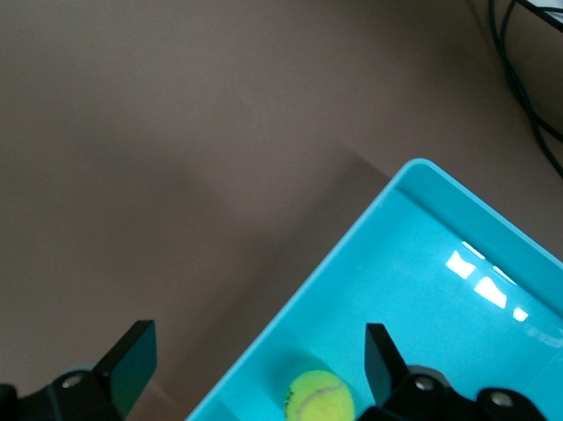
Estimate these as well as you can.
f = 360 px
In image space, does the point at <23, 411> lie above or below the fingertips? Below
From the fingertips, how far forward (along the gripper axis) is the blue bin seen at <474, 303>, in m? ~0.181 meters
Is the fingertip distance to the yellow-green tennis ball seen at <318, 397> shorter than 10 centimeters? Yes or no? No
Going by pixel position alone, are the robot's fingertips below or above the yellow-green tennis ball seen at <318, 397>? Above
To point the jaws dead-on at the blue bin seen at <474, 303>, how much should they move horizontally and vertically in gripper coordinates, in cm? 19.9 centimeters right, 6.4 centimeters down
